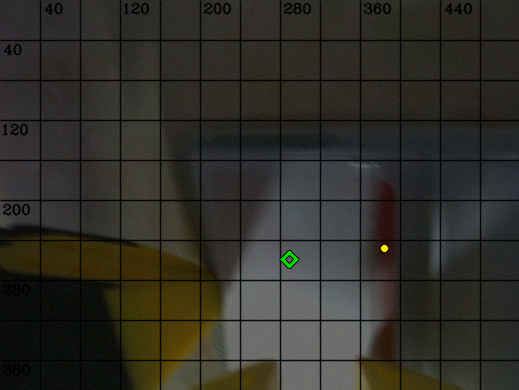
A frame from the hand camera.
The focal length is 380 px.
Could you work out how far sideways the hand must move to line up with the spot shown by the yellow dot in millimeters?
right by 16 mm
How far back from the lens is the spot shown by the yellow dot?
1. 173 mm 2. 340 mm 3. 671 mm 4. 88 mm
4.
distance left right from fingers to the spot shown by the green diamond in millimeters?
left by 8 mm
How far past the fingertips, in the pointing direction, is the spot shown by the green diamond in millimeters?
23 mm
